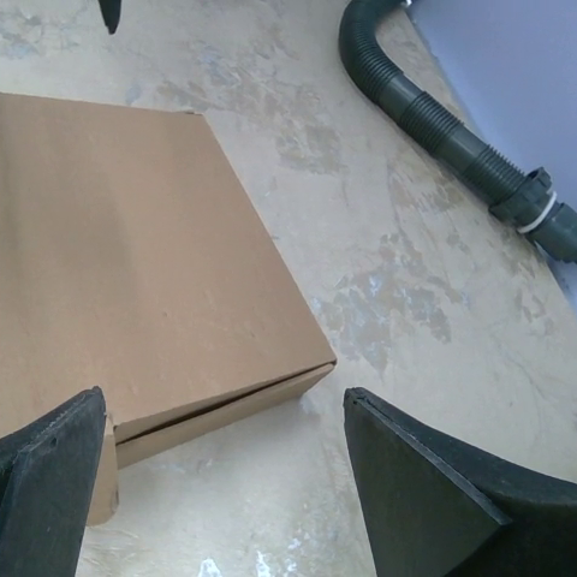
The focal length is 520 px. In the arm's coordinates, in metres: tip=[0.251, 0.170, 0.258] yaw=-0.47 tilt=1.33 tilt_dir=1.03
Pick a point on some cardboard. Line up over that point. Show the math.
Cardboard: at (125, 293)
Going straight down, the gripper lands at: (129, 504)
Error right in the image ≈ -0.023 m
Error up in the image ≈ 0.116 m
Image right, in the arm's axes = (cos(yaw), sin(yaw)) = (cos(-0.47), sin(-0.47)) = (0.892, -0.453)
Image up, in the arm's axes = (-sin(yaw), cos(yaw)) = (0.453, 0.892)
Move = error right × image right + error up × image up = -0.023 × (0.892, -0.453) + 0.116 × (0.453, 0.892) = (0.032, 0.114) m
New position = tip + move = (0.251, 0.170) + (0.032, 0.114) = (0.283, 0.284) m
Distance to move = √(0.032² + 0.114²) = 0.118 m
Lined up before the move (within 0.02 m)? 0.118 ≥ 0.02, so no
